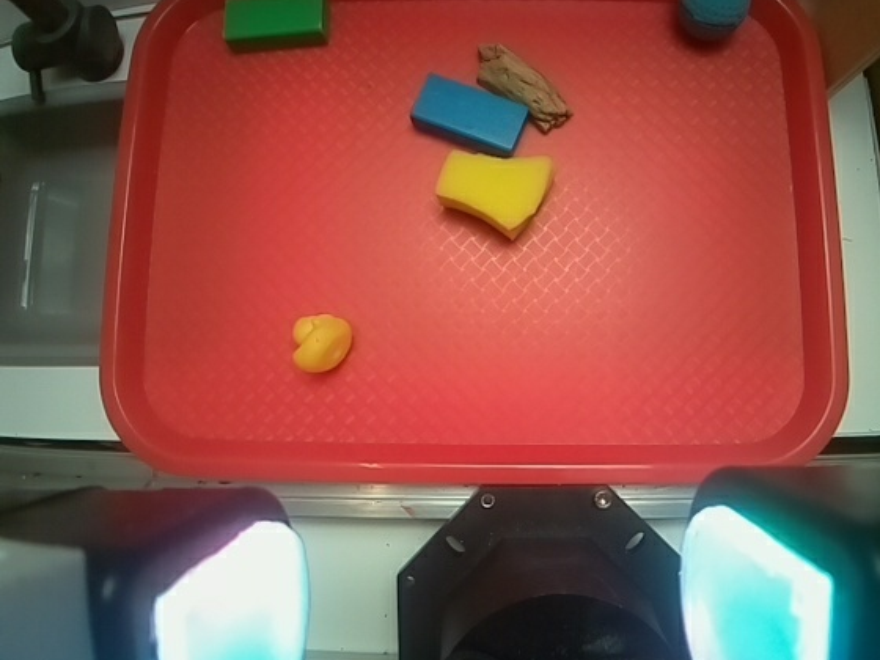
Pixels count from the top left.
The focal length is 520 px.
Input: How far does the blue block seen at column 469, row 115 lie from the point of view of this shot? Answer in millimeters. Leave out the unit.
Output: 287
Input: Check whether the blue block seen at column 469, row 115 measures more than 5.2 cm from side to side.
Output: no
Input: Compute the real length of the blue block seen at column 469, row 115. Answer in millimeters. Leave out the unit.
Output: 59
